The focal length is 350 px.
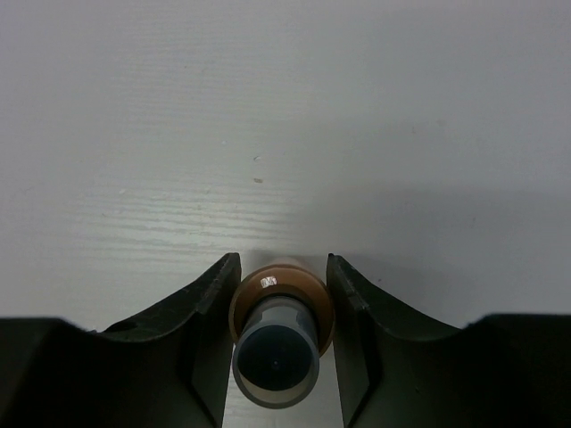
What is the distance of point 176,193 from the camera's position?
17.4 cm

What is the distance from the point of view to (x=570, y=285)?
0.529 ft

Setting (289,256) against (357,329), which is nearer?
(357,329)

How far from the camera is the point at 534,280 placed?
162 millimetres

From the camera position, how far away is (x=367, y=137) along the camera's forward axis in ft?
0.559

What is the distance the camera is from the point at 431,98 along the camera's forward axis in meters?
0.170

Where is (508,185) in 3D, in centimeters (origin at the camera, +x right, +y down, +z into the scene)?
(10.7, -1.3, 16.5)

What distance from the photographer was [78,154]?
0.178m

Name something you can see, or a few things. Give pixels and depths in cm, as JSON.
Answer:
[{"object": "tan bottle", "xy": [278, 308], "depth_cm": 9.3}, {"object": "desk", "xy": [285, 107], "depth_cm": 17.3}]

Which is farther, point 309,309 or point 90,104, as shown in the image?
point 90,104

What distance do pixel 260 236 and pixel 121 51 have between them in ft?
0.394

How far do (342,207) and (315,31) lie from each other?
3.51 inches

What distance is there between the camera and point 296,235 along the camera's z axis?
0.169 meters

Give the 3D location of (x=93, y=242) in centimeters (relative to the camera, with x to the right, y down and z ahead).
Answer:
(-9.5, 1.5, 17.5)

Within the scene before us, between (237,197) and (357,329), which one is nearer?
(357,329)

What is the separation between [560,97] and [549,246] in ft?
0.235

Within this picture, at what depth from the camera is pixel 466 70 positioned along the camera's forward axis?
17.0cm

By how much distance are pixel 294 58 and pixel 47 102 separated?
0.426ft
